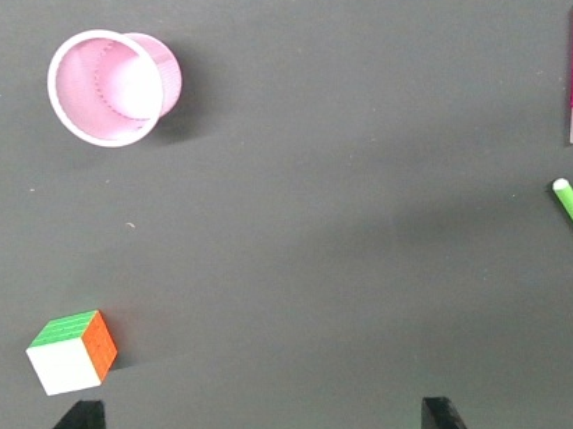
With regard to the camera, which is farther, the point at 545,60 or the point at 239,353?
the point at 239,353

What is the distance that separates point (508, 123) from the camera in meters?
0.532

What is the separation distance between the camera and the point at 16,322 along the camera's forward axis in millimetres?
614

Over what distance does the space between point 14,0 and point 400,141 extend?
0.384 metres

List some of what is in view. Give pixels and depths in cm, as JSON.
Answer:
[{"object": "multicoloured puzzle cube", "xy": [73, 351], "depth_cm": 56.2}]

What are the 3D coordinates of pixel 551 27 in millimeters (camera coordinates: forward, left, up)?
(501, -248, 175)

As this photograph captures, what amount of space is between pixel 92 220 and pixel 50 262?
0.071 meters

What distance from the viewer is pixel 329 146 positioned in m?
0.542

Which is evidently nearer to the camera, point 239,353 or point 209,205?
point 209,205

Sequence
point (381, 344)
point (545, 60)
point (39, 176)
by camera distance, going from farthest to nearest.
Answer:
point (381, 344) > point (39, 176) > point (545, 60)

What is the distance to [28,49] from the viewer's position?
0.515 metres

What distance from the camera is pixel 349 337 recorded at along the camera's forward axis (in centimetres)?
61.5

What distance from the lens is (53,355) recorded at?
0.562m

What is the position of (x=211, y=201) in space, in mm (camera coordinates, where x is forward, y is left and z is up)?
(563, 78, 13)

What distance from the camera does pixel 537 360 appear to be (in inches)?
24.51

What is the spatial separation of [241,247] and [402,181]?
182 mm

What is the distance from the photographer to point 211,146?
0.544 metres

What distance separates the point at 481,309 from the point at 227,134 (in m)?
0.341
